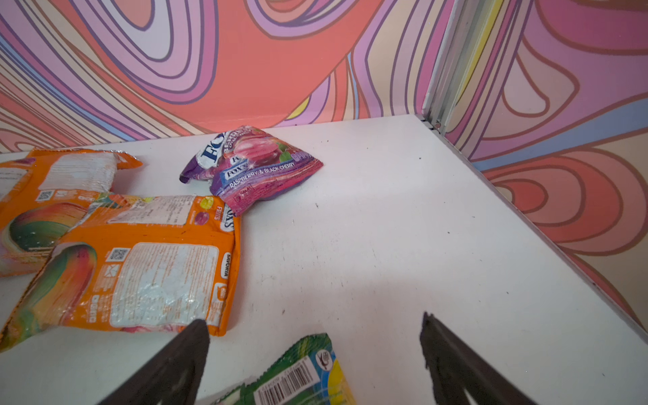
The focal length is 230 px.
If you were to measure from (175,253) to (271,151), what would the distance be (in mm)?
137

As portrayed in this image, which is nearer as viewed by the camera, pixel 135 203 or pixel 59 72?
pixel 135 203

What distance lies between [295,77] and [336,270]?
305 millimetres

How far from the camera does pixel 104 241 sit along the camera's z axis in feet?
0.578

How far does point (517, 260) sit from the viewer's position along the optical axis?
7.95 inches

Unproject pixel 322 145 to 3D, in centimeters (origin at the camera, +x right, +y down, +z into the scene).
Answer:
(1.6, -7.7, 33.7)

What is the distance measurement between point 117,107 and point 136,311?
14.07 inches

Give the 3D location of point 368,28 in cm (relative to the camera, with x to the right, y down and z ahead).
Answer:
(8.7, -24.6, 34.3)

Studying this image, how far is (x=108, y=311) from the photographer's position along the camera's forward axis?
0.151 m

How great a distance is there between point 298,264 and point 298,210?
0.206 feet

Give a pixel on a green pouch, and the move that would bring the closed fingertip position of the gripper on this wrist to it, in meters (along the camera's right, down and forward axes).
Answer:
[301, 378], offset (-0.005, 0.046, 0.038)

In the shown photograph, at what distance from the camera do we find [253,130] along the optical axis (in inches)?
11.75

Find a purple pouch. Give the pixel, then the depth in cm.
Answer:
(259, 167), 23.8 cm

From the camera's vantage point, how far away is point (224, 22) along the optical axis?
31.9cm

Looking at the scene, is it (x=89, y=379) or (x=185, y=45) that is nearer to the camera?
(x=89, y=379)

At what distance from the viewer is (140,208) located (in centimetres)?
21.2

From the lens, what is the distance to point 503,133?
316 millimetres

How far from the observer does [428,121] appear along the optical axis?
0.432 m

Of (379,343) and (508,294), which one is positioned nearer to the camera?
(379,343)
